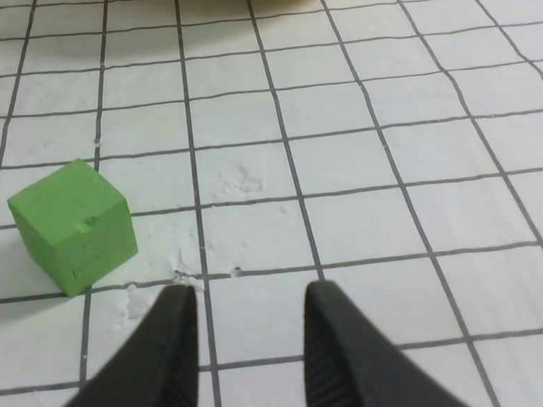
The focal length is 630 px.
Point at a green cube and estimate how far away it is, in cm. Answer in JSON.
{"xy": [71, 224], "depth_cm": 23.9}
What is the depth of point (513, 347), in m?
0.232
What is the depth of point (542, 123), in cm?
32.3
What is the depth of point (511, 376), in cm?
22.4
